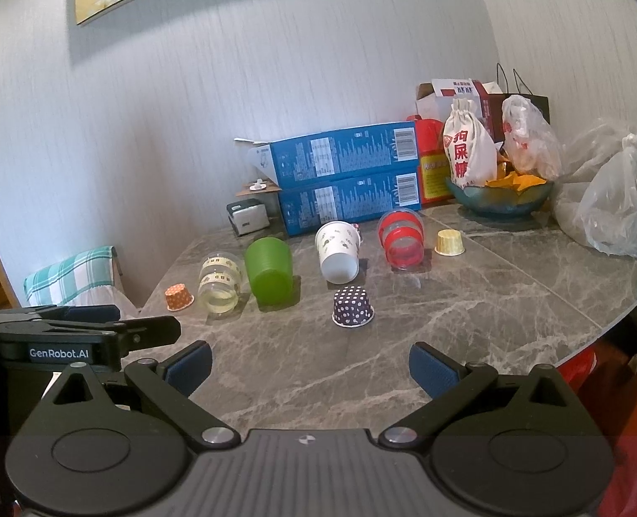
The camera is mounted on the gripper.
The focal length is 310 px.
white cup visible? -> Yes.
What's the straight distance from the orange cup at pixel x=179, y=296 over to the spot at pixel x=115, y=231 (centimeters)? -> 57 centimeters.
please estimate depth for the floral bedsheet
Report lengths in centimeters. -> I'd need a view that shows the floral bedsheet, and this one doesn't.
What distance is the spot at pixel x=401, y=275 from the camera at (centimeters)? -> 41 centimeters.
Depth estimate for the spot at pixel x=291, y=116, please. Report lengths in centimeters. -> 78 centimeters.
